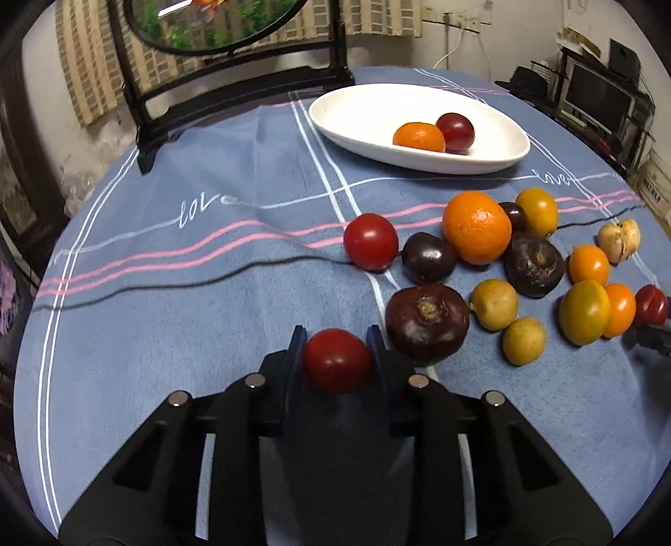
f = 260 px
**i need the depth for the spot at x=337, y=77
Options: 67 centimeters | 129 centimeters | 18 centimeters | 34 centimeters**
34 centimeters

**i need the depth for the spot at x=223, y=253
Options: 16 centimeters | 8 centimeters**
16 centimeters

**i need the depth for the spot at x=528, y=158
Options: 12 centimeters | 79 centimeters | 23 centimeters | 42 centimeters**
23 centimeters

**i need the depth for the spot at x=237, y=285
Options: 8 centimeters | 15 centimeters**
15 centimeters

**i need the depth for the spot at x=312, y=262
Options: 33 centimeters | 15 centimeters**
15 centimeters

